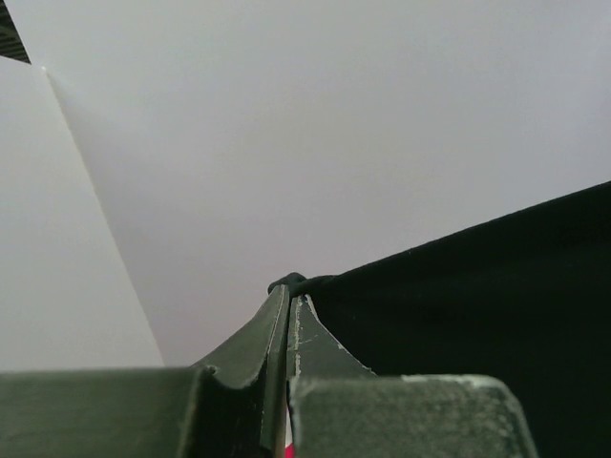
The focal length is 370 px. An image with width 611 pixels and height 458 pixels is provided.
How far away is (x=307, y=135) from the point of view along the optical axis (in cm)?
74.8

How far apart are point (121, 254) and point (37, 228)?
0.191 m

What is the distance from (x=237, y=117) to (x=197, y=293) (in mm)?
379

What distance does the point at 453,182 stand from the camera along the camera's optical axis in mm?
811

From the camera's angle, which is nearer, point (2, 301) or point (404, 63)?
point (2, 301)

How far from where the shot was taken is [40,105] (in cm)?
63.9

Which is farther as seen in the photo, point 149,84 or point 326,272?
point 326,272

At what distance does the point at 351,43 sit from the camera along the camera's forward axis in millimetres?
712

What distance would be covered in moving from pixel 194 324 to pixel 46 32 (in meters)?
0.617

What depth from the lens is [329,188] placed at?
78.4 centimetres

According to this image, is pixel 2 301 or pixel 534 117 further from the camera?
pixel 534 117

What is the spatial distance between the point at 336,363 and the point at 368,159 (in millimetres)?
731

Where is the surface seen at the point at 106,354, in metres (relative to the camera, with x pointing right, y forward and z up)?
(-0.363, 0.652, -0.217)

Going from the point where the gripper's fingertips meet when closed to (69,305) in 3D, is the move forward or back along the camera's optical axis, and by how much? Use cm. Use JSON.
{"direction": "forward", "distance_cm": 45.6}

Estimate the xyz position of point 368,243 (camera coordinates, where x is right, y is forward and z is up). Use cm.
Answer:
(12.7, 82.9, -2.6)

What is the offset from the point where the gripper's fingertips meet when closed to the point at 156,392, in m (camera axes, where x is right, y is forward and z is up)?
(-0.005, -0.116, 0.010)

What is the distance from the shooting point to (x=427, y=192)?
2.660 feet

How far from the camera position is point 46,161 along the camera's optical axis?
0.624m

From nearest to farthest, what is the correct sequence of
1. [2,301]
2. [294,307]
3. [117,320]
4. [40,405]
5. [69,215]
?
[40,405] → [294,307] → [2,301] → [69,215] → [117,320]

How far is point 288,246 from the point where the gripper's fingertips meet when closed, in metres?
0.659

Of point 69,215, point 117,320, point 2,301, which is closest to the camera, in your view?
point 2,301

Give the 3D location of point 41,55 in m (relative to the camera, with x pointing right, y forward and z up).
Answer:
(-0.477, 0.650, 0.312)

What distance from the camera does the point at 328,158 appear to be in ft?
2.516

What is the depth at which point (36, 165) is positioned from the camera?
603 millimetres

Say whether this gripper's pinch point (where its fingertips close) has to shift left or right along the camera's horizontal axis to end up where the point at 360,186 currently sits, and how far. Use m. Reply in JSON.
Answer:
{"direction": "right", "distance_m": 0.112}

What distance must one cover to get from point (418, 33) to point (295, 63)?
248 millimetres

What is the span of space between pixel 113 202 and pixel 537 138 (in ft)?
2.958
